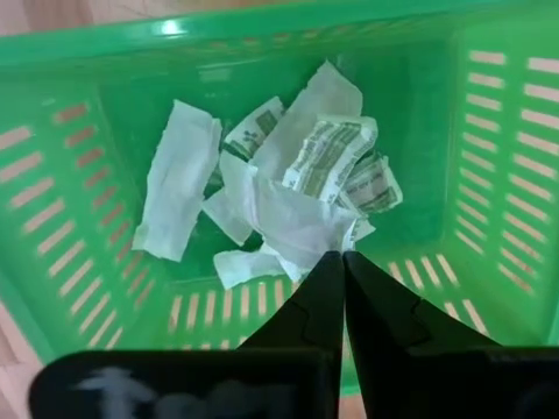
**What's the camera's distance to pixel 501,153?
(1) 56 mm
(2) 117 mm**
(2) 117 mm

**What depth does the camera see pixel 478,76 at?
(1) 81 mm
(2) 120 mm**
(2) 120 mm

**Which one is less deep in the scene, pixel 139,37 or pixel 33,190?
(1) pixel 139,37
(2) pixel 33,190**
(1) pixel 139,37

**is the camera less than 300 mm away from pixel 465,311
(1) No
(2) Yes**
(2) Yes

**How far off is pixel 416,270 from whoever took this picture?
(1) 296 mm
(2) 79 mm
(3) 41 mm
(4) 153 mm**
(4) 153 mm

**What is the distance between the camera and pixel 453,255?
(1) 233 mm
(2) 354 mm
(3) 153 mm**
(3) 153 mm

